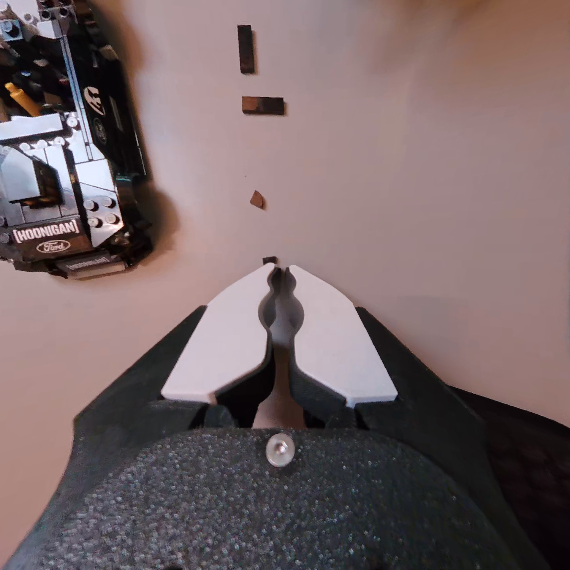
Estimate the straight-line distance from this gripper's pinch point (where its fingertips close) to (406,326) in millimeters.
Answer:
86

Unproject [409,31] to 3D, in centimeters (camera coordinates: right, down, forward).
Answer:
(7.5, -15.2, 14.4)

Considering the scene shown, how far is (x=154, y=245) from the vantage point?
0.142 m

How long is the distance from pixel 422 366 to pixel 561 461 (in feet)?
0.519

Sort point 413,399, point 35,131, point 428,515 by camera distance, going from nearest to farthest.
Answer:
point 428,515, point 413,399, point 35,131

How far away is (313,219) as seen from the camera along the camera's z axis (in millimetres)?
146

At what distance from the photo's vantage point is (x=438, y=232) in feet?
0.493

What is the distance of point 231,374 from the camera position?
68 millimetres

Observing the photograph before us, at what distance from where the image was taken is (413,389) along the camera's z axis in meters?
0.065

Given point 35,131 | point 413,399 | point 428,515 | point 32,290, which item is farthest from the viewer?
point 32,290

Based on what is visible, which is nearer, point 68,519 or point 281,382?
point 68,519

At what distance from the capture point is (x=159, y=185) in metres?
0.141

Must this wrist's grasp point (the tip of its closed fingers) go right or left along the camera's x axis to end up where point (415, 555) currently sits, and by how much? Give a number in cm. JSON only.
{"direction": "right", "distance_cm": 2.1}

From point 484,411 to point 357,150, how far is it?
6.89 inches

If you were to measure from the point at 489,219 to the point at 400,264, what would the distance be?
64 millimetres

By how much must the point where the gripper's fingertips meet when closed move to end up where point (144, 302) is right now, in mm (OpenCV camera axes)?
(-83, 20, 0)

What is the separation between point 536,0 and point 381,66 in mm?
105

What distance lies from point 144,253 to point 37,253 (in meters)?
0.044

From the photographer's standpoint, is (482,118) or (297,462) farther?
(482,118)

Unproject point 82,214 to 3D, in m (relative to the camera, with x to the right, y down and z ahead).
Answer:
(-0.096, -0.033, 0.113)

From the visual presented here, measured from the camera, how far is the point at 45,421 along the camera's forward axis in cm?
14.3

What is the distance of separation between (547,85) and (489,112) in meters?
0.041

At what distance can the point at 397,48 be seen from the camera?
0.471 feet

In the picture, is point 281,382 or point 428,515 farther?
point 281,382

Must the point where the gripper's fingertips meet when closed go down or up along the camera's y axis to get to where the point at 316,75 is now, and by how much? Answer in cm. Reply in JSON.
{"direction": "up", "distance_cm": 11.5}

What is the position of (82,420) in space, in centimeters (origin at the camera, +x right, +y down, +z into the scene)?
(-11.2, 7.5, 13.2)

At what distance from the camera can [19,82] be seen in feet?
0.383
